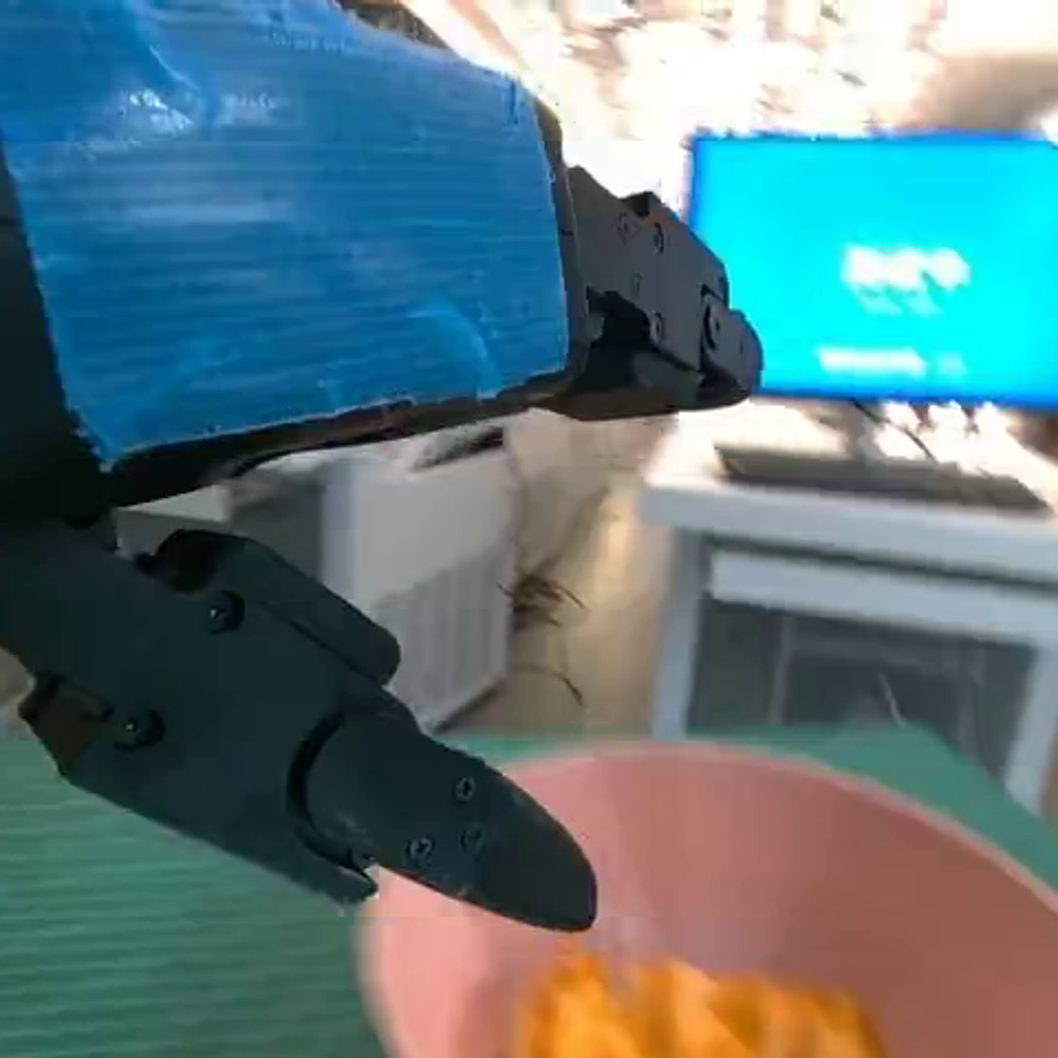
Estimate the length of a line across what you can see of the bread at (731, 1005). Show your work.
True size ≈ 9.7 cm
Opposite edges: (523, 1005), (858, 1005)
Apparent size = 858 - 523 = 335 px
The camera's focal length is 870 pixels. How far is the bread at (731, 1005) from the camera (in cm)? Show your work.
Distance from the camera = focal length · true size / apparent size = 870 · 9.7 / 335 = 25.2 cm
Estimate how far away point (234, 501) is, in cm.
123.1
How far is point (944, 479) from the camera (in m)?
1.178
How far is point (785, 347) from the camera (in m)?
1.185
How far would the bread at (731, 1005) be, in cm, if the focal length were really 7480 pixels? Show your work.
Distance from the camera = focal length · true size / apparent size = 7480 · 9.7 / 335 = 216.6 cm
